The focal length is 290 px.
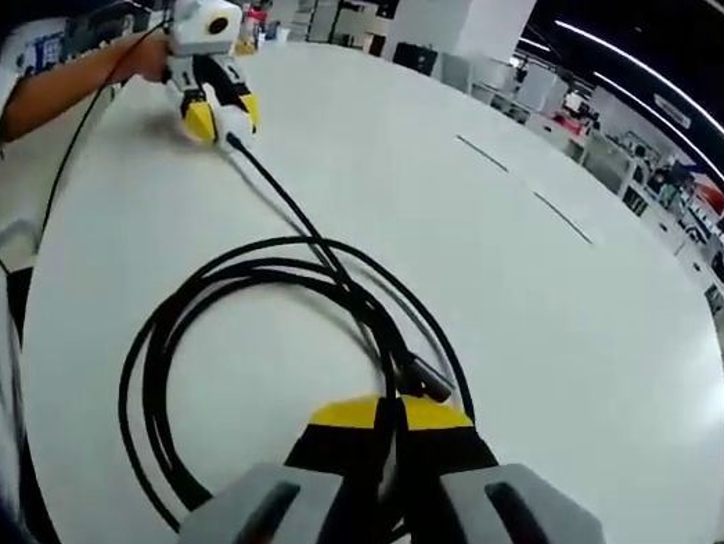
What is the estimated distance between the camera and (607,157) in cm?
129.2

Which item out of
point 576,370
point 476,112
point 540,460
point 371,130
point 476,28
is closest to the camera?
point 540,460

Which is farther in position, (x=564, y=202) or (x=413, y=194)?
(x=564, y=202)

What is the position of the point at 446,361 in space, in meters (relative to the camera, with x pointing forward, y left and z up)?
(0.149, -0.045, -0.049)

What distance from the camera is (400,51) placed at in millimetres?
2332

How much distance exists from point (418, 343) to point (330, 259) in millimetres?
73

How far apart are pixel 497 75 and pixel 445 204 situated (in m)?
2.589

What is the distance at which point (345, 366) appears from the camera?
5.38 inches

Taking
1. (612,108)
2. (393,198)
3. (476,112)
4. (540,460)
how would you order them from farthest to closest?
1. (612,108)
2. (476,112)
3. (393,198)
4. (540,460)

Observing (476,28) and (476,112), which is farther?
(476,28)

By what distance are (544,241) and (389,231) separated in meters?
0.185

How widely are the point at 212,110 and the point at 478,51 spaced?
10.534 ft

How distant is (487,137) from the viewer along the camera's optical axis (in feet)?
1.698

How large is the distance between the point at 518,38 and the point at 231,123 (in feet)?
12.410

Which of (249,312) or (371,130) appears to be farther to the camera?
(371,130)

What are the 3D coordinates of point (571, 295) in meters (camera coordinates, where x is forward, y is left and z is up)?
(0.217, -0.190, -0.022)

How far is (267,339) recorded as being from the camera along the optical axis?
0.137 metres

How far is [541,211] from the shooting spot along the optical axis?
0.327m

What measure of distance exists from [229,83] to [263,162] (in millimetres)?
120

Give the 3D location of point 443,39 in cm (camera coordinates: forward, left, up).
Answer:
(212.5, -74.2, 231.1)

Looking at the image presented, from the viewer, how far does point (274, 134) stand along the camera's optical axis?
0.972ft

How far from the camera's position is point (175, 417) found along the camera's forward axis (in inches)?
3.85

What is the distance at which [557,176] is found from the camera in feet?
1.604
